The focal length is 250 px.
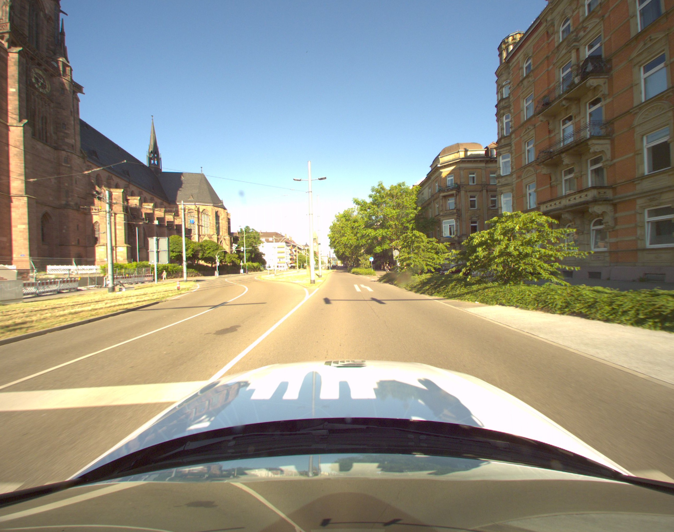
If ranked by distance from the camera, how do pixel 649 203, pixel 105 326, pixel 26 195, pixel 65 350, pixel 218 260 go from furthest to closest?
pixel 218 260
pixel 26 195
pixel 649 203
pixel 105 326
pixel 65 350

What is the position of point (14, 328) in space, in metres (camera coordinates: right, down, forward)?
(-10.74, 2.08, 8.28)

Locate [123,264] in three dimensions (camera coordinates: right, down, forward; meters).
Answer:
(-31.19, 0.02, 36.12)

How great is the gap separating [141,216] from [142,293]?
1768 inches

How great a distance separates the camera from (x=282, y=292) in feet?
49.7

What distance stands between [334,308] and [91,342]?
659 centimetres

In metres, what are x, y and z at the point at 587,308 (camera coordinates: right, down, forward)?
(6.30, 1.11, 6.46)

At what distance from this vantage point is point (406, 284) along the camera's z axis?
16.7 m

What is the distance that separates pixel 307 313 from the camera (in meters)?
8.22

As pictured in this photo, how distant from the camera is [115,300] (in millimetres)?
15429

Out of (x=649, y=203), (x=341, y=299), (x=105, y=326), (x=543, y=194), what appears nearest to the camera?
(x=105, y=326)

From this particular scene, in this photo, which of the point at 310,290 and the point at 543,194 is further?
the point at 543,194

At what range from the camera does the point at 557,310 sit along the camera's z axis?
705cm

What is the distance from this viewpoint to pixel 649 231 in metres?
13.0

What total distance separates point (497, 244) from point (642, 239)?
10.0 m

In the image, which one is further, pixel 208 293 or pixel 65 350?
pixel 208 293

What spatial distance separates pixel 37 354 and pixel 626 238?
77.5 ft

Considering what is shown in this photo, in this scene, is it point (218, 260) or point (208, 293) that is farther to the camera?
point (218, 260)

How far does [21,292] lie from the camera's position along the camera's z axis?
48.1 feet

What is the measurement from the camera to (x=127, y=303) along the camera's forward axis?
44.5ft

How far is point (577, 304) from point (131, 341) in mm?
11130

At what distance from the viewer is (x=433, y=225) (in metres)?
37.6

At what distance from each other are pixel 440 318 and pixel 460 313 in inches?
42.0
